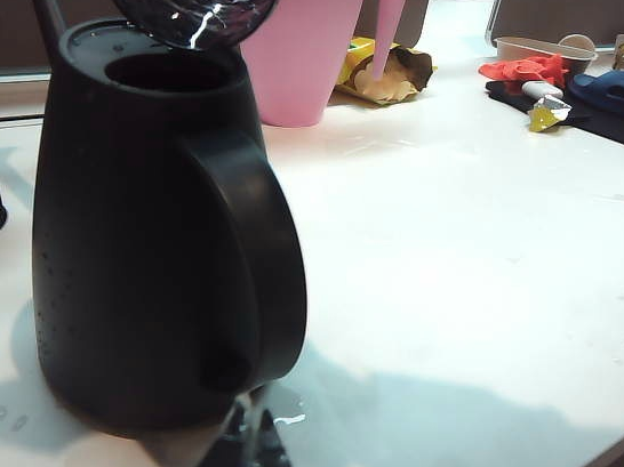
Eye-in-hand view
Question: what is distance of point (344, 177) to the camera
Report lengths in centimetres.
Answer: 53.6 centimetres

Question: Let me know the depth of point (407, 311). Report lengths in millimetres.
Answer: 364 millimetres

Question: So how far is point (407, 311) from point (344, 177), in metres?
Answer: 0.208 metres

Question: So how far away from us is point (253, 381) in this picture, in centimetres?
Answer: 20.6 centimetres

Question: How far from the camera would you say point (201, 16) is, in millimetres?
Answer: 214 millimetres

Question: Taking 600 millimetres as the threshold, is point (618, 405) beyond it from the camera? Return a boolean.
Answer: False

